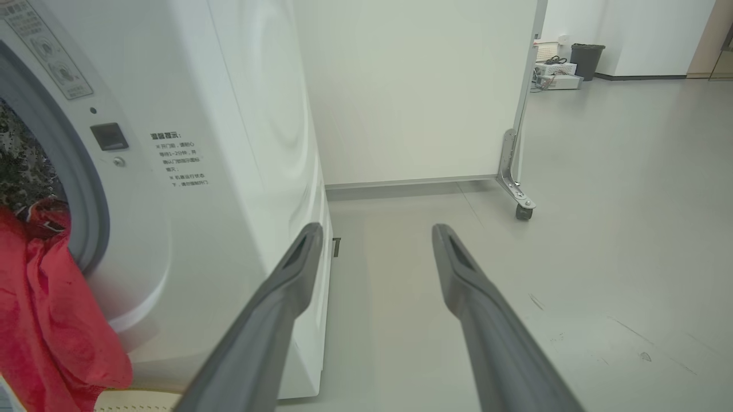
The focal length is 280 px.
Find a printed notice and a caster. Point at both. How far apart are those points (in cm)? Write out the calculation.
Printed notice: at (176, 150), depth ≈ 21.2 cm
Caster: at (523, 215), depth ≈ 88.1 cm
Offset across the image ≈ 64.3 cm
Depth offset = 88.1 - 21.2 = 66.9 cm
Straight-line distance = √(offset across the image² + depth offset²) = √(64.3² + 66.9²) = 92.8 cm
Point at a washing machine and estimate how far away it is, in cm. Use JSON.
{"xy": [153, 92], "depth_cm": 18.8}
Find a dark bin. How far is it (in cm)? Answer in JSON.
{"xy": [586, 52], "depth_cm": 305.3}
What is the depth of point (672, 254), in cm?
71.2
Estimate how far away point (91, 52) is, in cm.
17.1
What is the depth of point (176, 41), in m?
0.173
